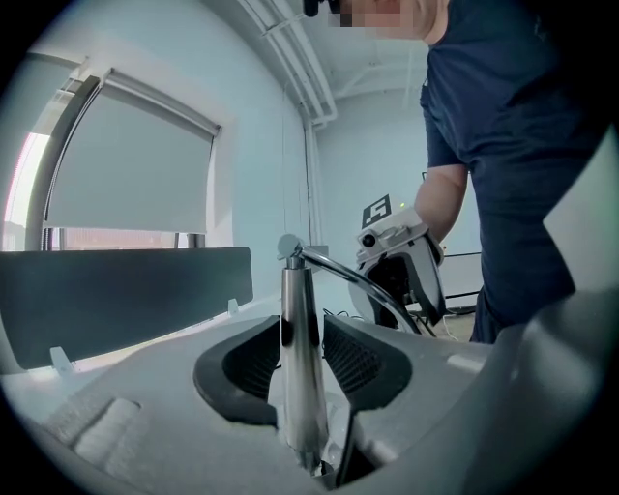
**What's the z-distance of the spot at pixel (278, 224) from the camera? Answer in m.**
1.010

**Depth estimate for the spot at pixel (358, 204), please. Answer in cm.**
171.1

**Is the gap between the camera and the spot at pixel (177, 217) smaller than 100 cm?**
yes

